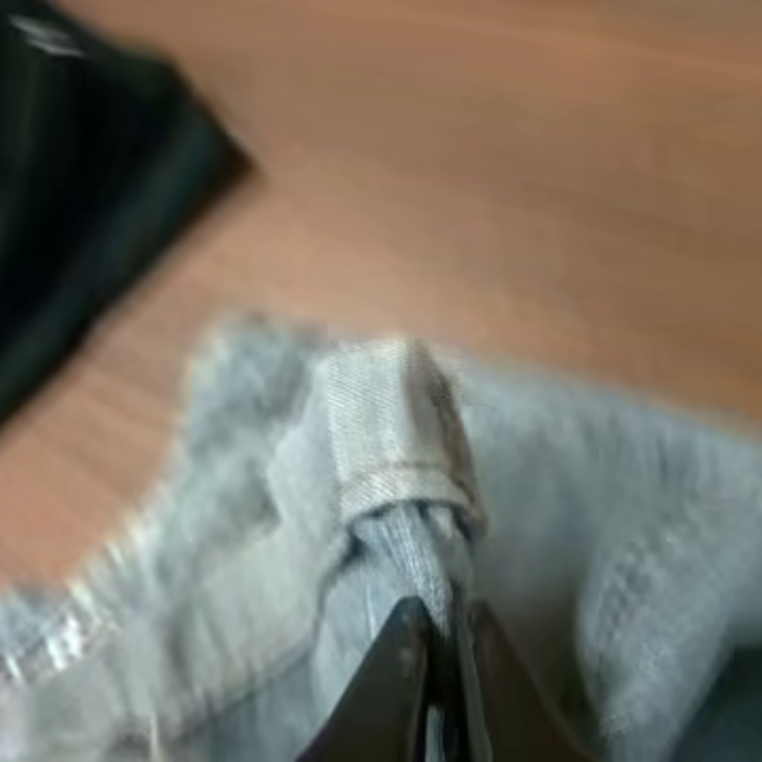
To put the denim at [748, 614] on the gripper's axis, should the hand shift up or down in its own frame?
down
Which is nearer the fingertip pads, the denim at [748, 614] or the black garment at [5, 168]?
denim
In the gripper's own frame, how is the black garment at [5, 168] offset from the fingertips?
left: 20.4 cm / up: 3.0 cm / forward: 24.3 cm
